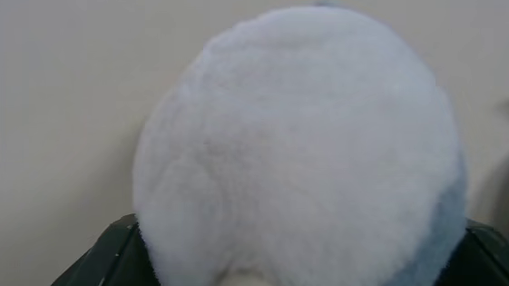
Measured across, the plush toy at (308, 162) comes to 6.8 centimeters.
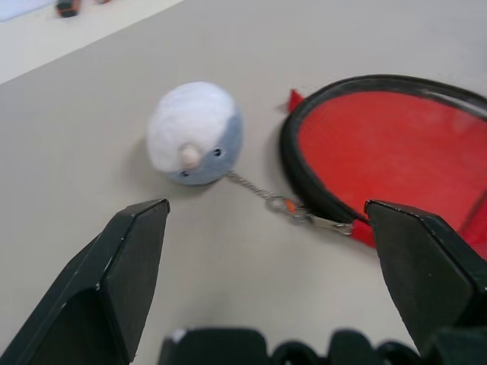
Measured across, the small white-and-grey plush at (196, 133) comes to 6.9 centimeters.
